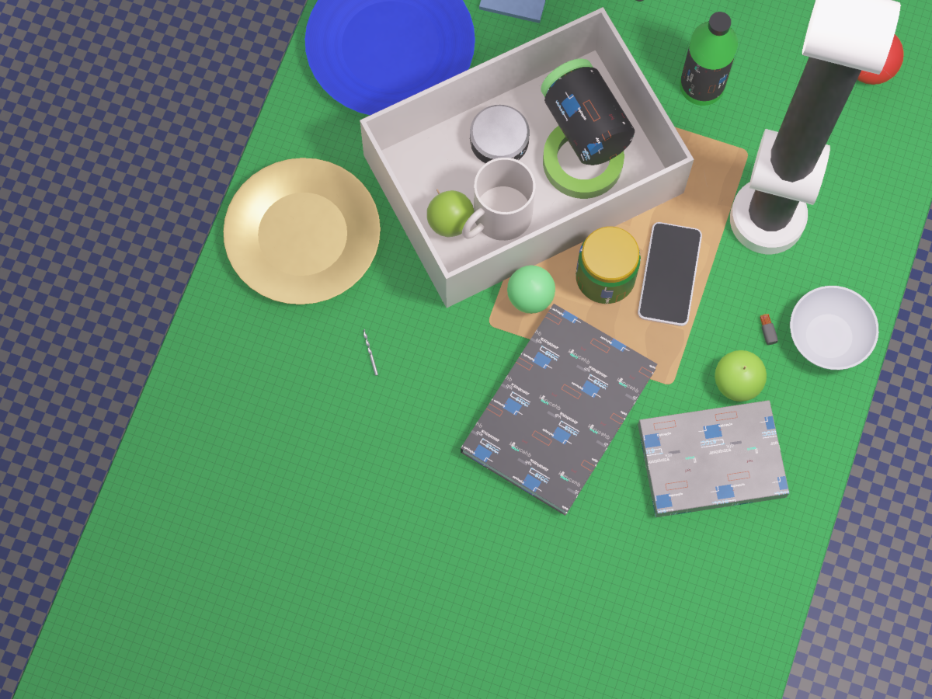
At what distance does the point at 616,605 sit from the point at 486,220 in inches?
21.89

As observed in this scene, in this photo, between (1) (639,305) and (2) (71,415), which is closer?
(1) (639,305)

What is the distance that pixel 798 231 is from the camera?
2.687 metres

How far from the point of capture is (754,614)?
8.393 ft

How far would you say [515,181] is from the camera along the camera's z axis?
8.881 feet

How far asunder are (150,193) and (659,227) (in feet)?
4.192

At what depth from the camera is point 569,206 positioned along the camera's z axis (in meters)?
2.730

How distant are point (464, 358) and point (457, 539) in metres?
0.255

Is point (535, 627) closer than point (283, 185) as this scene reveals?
Yes

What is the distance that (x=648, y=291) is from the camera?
268.6 centimetres

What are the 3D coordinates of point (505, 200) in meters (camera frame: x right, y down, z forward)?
(0.056, -0.211, 2.728)

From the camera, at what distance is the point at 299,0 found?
148.38 inches

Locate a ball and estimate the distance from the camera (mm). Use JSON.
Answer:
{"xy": [531, 289], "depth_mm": 2626}

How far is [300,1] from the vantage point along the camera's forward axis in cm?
376.8

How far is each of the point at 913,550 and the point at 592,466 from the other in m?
1.078

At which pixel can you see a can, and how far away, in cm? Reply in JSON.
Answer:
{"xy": [499, 133], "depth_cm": 272.5}

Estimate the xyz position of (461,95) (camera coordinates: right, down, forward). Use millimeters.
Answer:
(-6, -358, 2718)

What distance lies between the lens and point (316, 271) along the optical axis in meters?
2.697
